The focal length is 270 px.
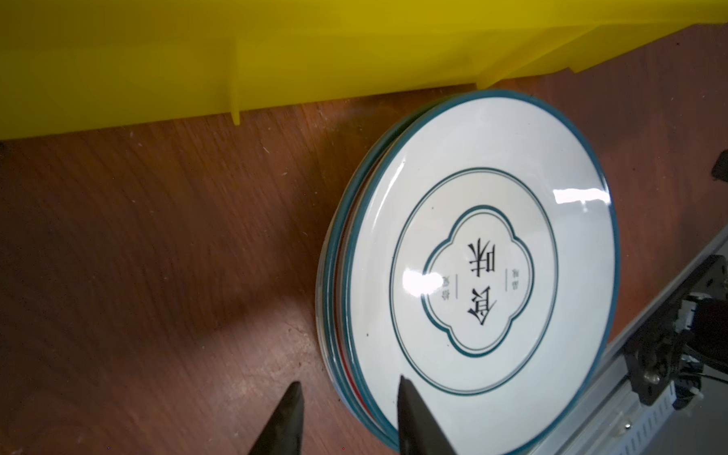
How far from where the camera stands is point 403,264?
0.149m

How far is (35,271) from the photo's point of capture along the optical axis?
0.108 meters

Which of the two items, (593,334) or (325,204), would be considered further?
(593,334)

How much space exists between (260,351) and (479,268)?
5.36 inches

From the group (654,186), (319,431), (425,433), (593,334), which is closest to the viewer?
(425,433)

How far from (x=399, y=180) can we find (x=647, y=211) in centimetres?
32.3

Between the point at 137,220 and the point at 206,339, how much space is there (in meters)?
0.062

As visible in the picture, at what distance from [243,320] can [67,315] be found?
0.072 meters

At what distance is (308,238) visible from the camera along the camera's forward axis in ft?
0.503

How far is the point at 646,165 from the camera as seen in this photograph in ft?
0.970

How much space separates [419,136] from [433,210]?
0.133 ft

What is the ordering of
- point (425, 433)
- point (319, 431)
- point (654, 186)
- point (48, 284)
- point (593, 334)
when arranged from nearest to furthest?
point (425, 433) → point (48, 284) → point (319, 431) → point (593, 334) → point (654, 186)

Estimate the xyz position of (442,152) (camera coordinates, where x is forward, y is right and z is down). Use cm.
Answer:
(14.7, 4.1, -3.6)

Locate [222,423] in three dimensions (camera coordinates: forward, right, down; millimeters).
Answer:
(137, -74, 96)

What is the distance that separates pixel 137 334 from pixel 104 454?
0.174 ft

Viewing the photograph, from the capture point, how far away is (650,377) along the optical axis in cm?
28.5

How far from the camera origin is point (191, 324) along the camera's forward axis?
131 mm

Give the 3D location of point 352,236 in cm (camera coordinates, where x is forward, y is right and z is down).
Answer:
(12.3, -0.6, 0.4)

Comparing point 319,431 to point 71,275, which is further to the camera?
point 319,431

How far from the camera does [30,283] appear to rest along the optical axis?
0.107 metres

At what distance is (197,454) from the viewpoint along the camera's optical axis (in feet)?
0.434

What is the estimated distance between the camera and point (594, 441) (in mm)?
266
